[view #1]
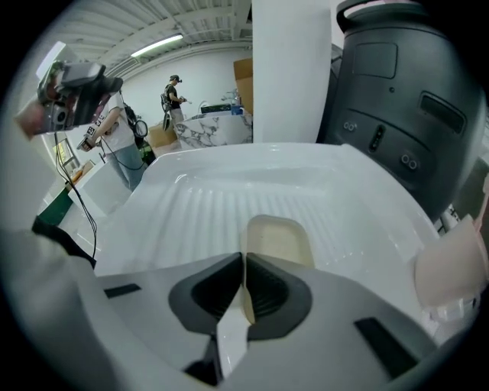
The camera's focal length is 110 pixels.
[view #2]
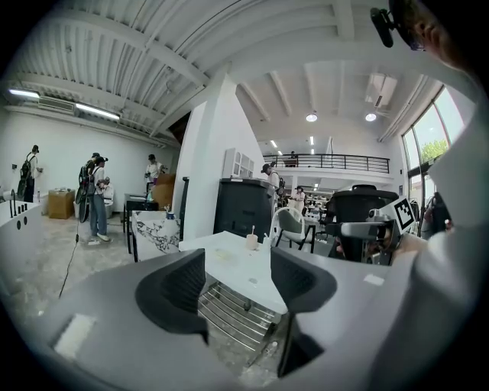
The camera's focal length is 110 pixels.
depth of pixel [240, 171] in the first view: 19.8cm
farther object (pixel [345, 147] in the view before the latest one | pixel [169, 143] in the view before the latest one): Pixel [169, 143] in the view before the latest one
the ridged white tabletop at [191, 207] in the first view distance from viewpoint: 16.1cm
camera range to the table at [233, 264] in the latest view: 61.6cm
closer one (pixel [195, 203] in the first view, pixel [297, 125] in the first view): Pixel [195, 203] in the first view
